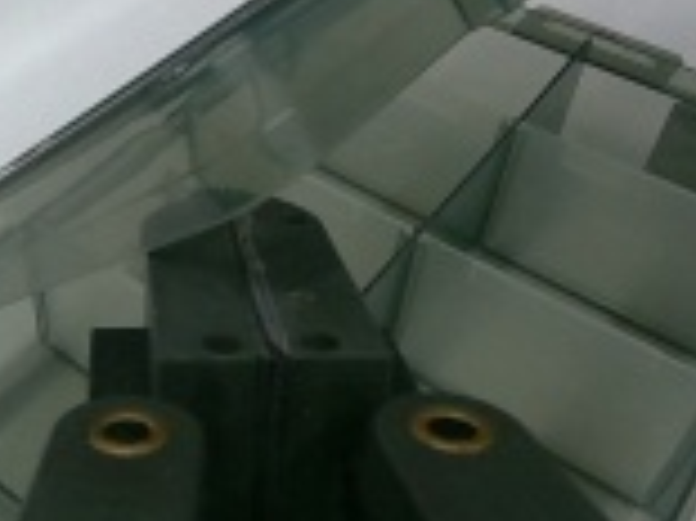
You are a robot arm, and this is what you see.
14 centimeters — is the box seen at 568,321 closer than that to the camera?
no
How far apart, point to point, are the box seen at 568,321 and the spot at 419,2? (in centimetres)
11.7
How far from the camera would you say the spot at 65,361 is? (in centimetres)
21.8
